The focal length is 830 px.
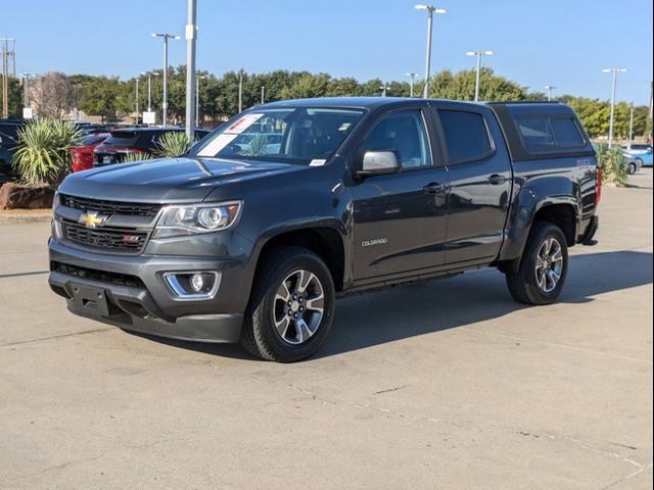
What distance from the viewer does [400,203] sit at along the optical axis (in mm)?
6824

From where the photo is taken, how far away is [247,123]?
7.50m

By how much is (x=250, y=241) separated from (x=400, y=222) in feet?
5.23

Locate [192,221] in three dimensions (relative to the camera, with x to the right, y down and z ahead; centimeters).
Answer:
(-91, -16, 564)

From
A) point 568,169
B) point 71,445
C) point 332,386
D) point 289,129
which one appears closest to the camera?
point 71,445

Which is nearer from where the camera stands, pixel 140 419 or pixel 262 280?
pixel 140 419

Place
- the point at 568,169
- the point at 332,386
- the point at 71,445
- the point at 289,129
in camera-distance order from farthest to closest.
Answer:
1. the point at 568,169
2. the point at 289,129
3. the point at 332,386
4. the point at 71,445

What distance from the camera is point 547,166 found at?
27.8 feet

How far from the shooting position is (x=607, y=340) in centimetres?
721

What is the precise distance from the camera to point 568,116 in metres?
9.14

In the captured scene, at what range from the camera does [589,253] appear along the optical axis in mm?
12742

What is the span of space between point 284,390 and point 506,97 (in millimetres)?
76066

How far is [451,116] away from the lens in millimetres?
7684

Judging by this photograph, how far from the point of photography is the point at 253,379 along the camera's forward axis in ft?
18.9

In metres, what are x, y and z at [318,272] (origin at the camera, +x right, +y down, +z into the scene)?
(-0.07, 0.20, 6.22)

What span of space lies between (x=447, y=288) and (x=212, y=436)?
537 centimetres

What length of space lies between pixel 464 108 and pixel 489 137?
1.27 ft

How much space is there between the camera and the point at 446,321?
7.84m

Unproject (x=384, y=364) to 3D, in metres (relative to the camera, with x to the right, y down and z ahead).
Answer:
(0.43, 0.90, 6.23)

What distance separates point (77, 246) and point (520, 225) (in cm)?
426

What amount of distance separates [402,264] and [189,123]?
35.3 ft

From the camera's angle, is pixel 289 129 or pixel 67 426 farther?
pixel 289 129

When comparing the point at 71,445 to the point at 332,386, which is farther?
the point at 332,386
